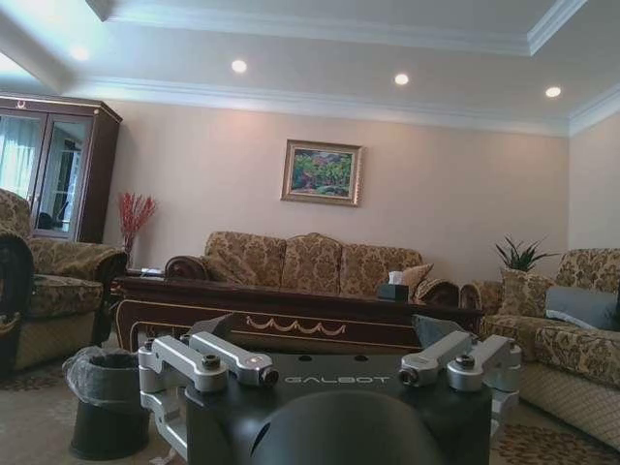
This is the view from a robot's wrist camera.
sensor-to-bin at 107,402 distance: 1.1 m
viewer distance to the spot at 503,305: 2.4 m
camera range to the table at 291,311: 1.7 m
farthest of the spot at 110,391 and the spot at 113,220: the spot at 113,220
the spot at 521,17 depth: 2.8 m
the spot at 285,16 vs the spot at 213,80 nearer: the spot at 285,16
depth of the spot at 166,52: 3.4 m
